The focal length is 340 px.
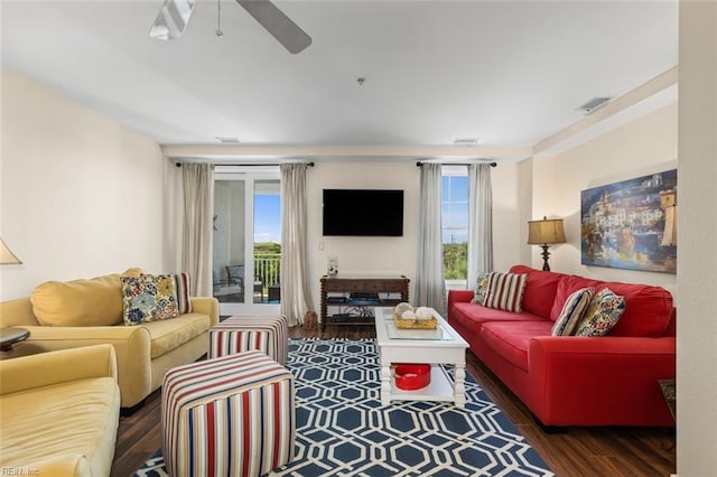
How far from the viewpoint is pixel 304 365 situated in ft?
10.7

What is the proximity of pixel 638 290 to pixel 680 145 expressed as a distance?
4.45 feet

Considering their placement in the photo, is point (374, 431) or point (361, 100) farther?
point (361, 100)

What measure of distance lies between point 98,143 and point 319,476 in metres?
3.65

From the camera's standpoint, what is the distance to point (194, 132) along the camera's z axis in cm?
399

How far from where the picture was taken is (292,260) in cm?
482

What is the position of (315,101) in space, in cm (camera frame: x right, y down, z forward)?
(-39, -123, 309)

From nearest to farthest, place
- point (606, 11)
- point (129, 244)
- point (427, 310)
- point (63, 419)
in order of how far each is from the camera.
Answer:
point (63, 419) < point (606, 11) < point (427, 310) < point (129, 244)

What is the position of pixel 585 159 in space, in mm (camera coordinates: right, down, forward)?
(2520, -877, 3820)

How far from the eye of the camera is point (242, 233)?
202 inches

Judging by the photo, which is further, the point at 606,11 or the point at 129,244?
the point at 129,244

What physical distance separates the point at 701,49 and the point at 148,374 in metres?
3.43

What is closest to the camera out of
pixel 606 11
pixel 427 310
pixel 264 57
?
pixel 606 11

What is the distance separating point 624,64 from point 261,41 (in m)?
2.48

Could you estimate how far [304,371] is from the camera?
311cm

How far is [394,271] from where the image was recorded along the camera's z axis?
494cm

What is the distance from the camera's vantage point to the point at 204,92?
2.90m

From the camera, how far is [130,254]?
13.1ft

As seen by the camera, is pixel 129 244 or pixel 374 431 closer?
pixel 374 431

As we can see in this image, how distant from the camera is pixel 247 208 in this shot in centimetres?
512

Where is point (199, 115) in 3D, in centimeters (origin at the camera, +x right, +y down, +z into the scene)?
(-159, -123, 345)

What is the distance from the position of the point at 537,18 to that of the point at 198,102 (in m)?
2.72

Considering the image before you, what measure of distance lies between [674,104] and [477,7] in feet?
6.90
